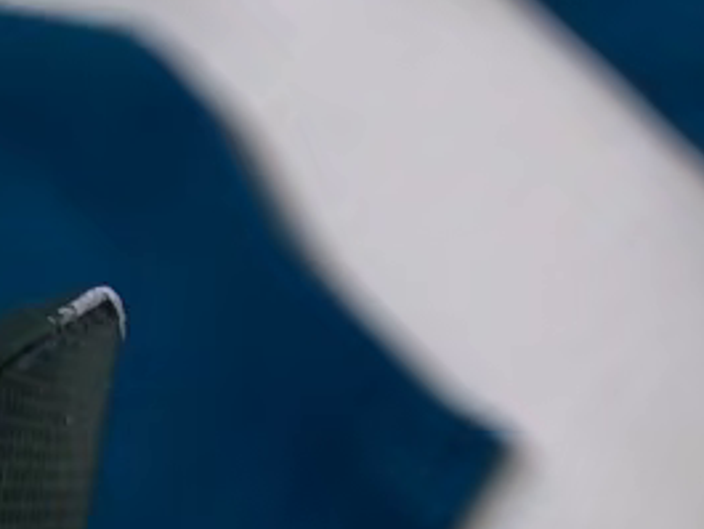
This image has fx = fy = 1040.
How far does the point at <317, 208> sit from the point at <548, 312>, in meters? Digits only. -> 0.046
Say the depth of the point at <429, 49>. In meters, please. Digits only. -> 0.202
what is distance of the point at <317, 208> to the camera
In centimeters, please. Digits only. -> 19.0
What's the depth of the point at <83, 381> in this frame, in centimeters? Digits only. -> 9.2
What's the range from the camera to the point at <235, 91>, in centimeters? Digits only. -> 20.8
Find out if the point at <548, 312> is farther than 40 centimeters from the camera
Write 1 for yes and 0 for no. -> 0
